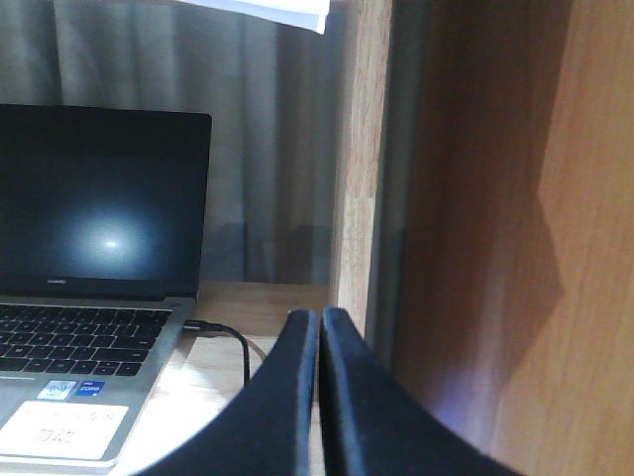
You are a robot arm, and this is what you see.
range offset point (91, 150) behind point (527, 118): 16.8 centimetres
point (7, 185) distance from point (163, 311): 22.5 centimetres
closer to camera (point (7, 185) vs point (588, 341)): point (588, 341)
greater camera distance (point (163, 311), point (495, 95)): point (163, 311)
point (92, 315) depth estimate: 49.7 centimetres
